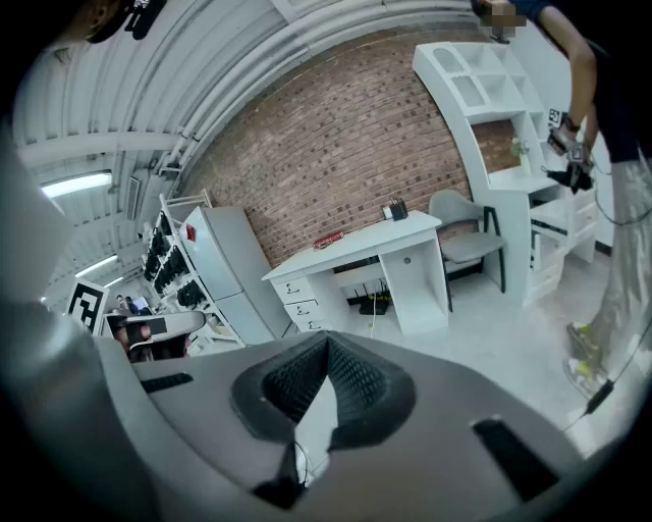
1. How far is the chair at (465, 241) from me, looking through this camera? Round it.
Maybe 35 inches.
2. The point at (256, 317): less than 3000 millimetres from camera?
Yes.
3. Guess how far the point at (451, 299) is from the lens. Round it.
Maybe 40 inches.
